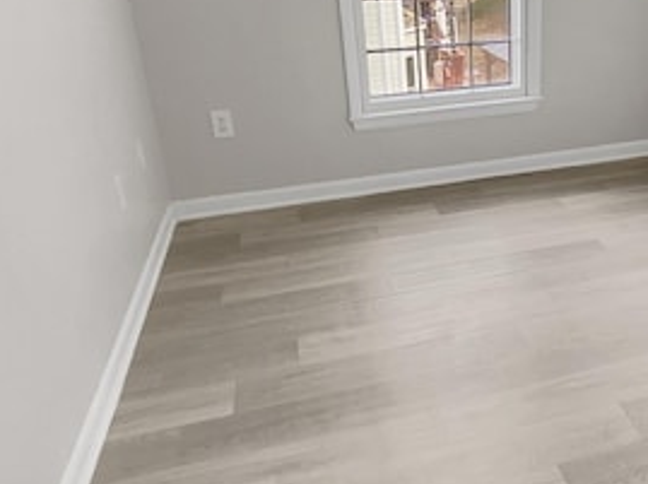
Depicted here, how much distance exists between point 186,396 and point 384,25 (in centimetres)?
181

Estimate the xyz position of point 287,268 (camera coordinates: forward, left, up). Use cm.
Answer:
(255, 11, -9)

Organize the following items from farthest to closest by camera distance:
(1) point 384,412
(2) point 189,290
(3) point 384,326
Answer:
(2) point 189,290 → (3) point 384,326 → (1) point 384,412

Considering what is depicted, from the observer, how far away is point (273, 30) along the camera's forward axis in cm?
270

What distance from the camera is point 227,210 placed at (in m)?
3.08

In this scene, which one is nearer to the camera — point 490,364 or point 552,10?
point 490,364

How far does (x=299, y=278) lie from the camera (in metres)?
2.46

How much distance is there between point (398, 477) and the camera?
5.15ft

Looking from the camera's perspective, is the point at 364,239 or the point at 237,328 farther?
the point at 364,239

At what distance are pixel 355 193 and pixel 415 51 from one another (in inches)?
30.6

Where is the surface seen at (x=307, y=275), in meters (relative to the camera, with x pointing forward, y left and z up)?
(2.47, 0.03, -0.11)

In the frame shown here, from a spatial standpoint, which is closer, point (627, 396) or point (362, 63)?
point (627, 396)

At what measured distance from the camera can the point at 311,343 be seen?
6.87ft

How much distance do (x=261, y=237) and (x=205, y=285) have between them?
1.27ft

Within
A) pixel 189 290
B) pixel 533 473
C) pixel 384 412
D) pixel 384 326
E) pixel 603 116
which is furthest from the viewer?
pixel 603 116

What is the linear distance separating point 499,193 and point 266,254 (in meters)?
1.14

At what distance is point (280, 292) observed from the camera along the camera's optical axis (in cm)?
239

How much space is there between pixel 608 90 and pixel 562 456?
7.06 ft

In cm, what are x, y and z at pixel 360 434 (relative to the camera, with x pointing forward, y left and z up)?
(172, -12, -50)

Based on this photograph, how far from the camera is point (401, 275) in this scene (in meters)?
2.37

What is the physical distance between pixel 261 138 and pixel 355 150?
0.44 meters

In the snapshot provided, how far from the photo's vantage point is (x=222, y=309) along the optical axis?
7.73 ft

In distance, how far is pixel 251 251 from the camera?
2711 mm
